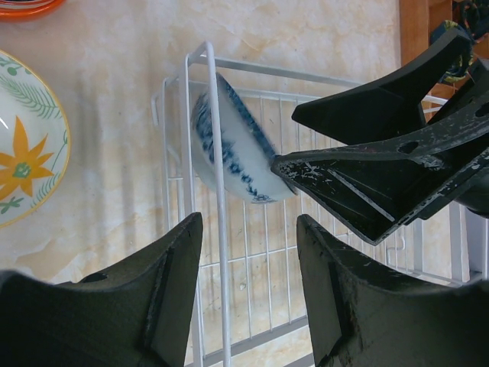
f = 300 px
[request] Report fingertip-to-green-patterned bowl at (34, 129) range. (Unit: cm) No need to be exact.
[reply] ~19 cm
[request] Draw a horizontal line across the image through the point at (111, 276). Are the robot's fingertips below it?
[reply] no
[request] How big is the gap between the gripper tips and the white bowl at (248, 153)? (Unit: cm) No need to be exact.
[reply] ~6 cm
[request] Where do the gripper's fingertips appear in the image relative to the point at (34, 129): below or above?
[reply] below
